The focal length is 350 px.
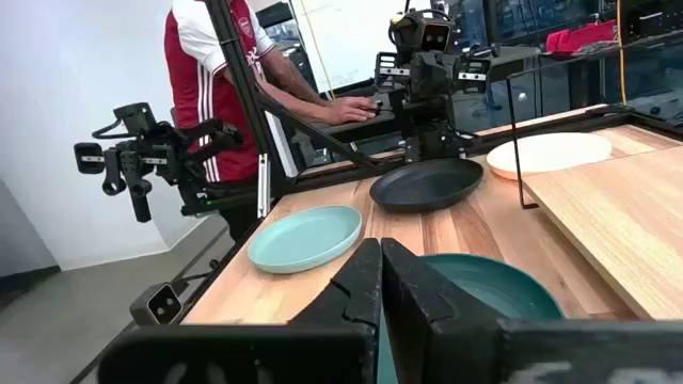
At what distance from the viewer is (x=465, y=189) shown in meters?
0.531

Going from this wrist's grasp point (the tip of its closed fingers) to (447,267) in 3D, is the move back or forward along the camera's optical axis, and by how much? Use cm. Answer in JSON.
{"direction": "forward", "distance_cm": 28.3}

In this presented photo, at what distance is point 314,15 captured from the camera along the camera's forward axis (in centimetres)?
314.5

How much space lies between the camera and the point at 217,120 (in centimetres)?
91.2

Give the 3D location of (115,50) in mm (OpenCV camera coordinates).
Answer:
(-1773, -1082, 2610)

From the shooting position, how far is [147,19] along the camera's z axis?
274.0 centimetres

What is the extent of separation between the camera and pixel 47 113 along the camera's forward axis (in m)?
2.618

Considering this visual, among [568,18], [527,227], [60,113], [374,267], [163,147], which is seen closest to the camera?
[374,267]

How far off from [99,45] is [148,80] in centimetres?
38.1

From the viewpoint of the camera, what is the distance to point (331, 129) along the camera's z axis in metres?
1.136

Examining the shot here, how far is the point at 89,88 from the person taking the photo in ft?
8.270

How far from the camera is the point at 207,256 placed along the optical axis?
2.757 metres

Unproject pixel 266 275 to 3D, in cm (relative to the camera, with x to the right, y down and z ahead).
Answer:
(-11.9, 11.9, 49.8)

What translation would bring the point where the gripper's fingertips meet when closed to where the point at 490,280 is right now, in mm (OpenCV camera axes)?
(135, 71, 246)

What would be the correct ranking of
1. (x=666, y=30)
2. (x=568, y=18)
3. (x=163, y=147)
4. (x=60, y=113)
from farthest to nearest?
(x=568, y=18) → (x=60, y=113) → (x=666, y=30) → (x=163, y=147)

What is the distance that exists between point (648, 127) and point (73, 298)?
11.414ft

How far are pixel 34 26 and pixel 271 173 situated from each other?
2.743 m

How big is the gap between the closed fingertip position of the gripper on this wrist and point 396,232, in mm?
416

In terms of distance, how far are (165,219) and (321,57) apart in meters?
2.045

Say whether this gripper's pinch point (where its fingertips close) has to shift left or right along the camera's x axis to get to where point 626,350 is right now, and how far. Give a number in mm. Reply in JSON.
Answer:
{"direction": "right", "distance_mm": 18}

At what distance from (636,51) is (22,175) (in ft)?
15.012

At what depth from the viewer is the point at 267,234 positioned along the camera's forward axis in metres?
0.605

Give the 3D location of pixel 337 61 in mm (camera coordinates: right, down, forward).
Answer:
(-107, -1245, 3276)

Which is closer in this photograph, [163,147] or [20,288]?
[163,147]

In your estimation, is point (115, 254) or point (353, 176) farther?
point (115, 254)

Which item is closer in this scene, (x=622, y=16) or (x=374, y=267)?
(x=374, y=267)

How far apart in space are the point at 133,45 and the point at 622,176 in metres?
3.243
